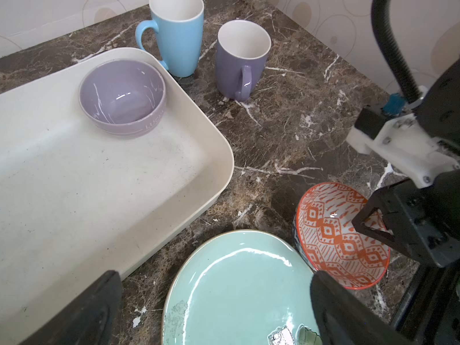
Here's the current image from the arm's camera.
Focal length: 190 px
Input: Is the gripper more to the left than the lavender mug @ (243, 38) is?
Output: Yes
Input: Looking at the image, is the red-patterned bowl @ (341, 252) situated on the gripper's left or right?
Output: From what I can see, right.
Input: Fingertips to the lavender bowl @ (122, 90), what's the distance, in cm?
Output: I estimate 30.5 cm.
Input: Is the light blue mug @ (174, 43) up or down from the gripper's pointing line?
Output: To aim directly at the light blue mug @ (174, 43), the end effector must shift, in its own frame, up.
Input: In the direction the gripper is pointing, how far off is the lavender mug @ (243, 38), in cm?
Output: Estimated 33.9 cm.
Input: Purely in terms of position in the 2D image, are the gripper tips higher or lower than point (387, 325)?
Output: The gripper tips are higher in the 2D image.
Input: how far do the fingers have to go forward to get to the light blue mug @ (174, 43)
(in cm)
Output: Roughly 30.0 cm ahead of the tips.
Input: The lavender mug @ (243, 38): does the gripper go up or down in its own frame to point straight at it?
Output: To aim directly at the lavender mug @ (243, 38), the end effector must shift, in its own frame, up.
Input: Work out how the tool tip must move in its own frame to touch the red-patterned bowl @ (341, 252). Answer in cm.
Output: Move 16.9 cm right, 11.5 cm down and 12.1 cm forward.
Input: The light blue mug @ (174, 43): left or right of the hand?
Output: Going by the photo, left.
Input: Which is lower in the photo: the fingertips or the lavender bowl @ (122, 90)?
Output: The fingertips are lower in the photo.
